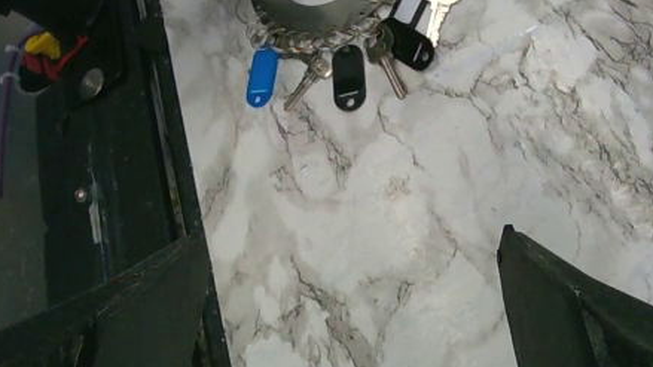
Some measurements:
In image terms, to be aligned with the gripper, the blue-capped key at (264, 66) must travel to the right.
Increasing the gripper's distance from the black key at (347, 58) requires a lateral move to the right.
